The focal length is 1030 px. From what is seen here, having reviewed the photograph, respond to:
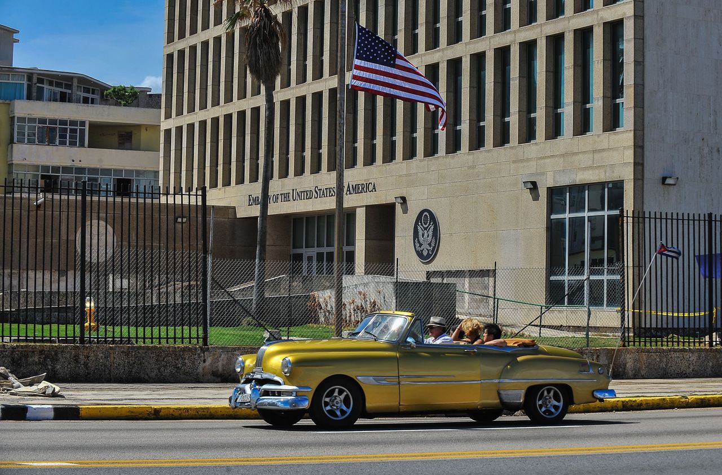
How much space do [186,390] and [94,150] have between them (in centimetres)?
5575

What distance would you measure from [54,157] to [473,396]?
61.2 m

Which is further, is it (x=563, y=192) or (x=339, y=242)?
(x=563, y=192)

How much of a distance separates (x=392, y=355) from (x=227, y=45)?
4042cm

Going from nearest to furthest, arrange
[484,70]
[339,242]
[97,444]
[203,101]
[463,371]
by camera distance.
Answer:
[97,444]
[463,371]
[339,242]
[484,70]
[203,101]

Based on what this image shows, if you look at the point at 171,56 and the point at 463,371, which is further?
the point at 171,56

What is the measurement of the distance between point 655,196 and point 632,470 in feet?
76.2

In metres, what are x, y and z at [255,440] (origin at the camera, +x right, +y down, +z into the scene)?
(-1.10, 2.13, 10.81)

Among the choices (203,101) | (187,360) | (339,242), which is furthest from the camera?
(203,101)

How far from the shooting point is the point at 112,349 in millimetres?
17859

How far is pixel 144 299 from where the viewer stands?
18.8 meters

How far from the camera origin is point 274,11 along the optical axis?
4859 cm

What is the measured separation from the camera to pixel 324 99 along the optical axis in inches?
1732

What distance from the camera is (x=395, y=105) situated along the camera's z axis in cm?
4103

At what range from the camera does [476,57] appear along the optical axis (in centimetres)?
3728

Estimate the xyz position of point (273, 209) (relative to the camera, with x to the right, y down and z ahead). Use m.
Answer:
(-3.99, -1.27, 46.91)

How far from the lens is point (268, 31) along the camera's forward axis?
3359 centimetres

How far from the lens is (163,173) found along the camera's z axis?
56.4m

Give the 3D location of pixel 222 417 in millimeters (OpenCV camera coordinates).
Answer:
(-1892, 2462, 14078)

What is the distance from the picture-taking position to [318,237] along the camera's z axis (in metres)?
45.9

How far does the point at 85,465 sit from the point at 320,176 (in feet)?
117

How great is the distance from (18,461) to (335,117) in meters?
35.4

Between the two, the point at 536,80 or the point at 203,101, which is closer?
the point at 536,80
